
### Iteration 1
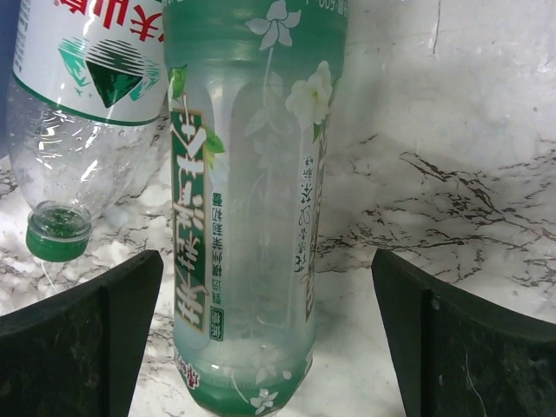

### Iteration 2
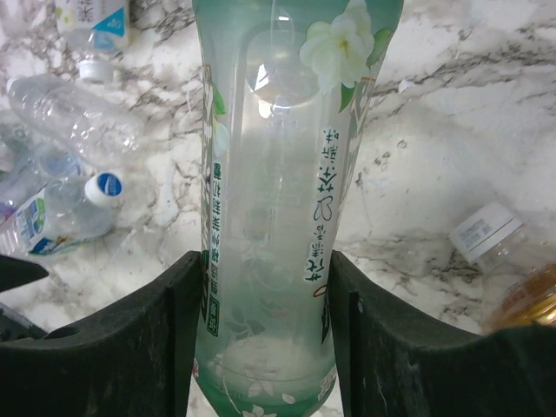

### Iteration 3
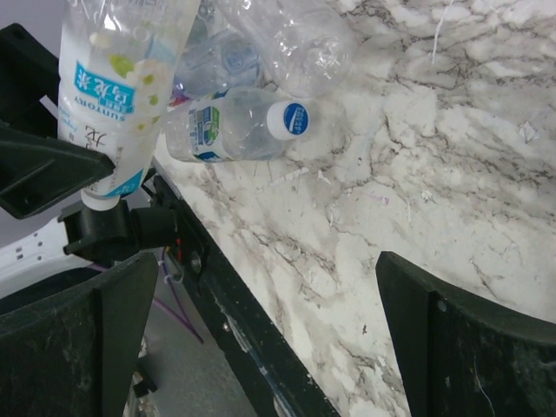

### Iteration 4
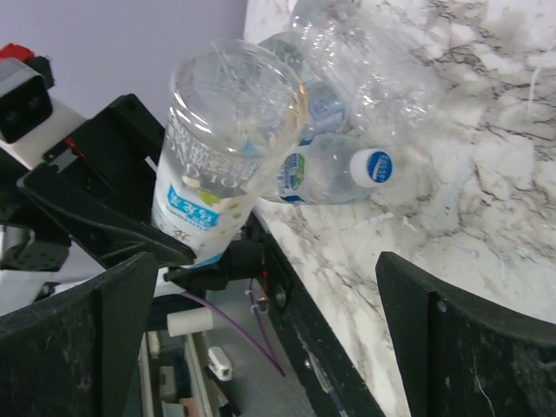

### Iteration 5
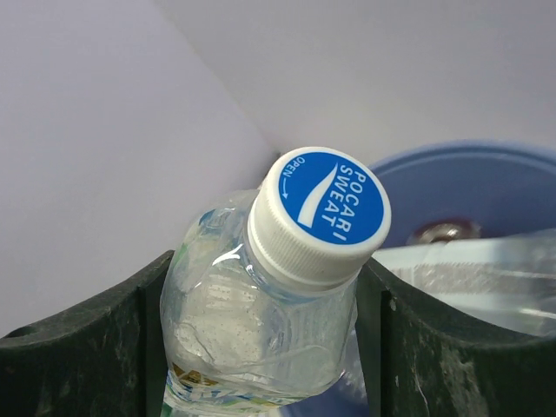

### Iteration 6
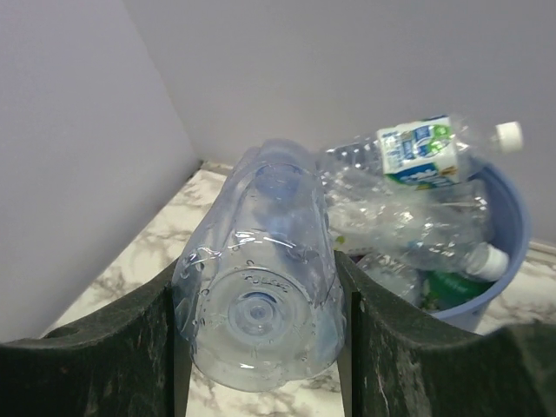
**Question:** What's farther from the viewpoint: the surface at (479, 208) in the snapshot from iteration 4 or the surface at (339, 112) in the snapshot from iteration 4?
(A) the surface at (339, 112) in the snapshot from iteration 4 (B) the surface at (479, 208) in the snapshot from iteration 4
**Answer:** A

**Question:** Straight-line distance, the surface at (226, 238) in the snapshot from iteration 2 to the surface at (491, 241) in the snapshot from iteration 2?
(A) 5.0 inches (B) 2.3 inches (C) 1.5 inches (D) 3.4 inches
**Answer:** A

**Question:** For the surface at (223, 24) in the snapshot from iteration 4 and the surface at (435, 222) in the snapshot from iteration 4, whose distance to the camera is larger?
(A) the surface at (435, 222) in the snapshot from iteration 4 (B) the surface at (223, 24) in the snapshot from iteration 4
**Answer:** B

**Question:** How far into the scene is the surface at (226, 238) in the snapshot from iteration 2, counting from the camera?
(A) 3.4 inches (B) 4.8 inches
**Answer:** B

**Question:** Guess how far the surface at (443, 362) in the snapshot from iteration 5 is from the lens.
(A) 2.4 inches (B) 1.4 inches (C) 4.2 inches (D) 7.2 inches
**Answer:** A

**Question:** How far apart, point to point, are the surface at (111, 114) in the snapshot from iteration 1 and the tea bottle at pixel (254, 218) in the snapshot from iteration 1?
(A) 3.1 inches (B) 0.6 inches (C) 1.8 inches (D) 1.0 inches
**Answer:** A

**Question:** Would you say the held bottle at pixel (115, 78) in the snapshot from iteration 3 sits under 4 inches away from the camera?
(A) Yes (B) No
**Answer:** B

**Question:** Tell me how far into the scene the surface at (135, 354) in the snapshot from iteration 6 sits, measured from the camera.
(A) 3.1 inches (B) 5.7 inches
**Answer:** A

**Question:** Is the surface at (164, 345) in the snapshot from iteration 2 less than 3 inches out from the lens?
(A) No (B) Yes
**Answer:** A

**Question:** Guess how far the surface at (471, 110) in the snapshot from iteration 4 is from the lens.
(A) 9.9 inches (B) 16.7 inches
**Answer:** A

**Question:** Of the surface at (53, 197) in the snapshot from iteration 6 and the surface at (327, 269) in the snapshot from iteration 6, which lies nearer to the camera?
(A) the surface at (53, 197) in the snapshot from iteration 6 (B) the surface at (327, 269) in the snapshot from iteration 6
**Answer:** B

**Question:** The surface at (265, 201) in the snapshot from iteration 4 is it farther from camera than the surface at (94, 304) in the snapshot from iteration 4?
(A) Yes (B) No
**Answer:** A

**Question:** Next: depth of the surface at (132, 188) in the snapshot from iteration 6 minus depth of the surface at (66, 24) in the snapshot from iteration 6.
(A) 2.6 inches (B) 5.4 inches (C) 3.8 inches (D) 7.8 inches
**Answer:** D

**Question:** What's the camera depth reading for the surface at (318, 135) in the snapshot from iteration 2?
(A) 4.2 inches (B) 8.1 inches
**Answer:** A

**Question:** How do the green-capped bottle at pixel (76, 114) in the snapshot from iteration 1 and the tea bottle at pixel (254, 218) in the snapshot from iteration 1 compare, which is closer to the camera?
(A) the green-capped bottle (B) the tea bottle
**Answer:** B

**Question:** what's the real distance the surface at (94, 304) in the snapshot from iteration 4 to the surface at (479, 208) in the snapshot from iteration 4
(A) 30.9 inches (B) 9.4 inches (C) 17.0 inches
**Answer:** B

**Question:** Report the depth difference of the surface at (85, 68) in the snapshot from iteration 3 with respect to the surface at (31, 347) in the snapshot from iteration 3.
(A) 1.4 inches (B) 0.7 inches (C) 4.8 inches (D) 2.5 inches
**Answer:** C

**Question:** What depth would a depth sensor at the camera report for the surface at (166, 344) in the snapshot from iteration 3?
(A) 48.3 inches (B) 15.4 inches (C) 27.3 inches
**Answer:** C

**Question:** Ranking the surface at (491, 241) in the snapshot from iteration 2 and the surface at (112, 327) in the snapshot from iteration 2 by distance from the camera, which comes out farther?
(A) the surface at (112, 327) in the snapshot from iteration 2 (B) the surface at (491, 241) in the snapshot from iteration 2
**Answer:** B

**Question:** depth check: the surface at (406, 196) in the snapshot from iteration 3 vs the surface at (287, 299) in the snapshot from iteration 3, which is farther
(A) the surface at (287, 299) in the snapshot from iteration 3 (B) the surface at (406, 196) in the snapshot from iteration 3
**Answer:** A

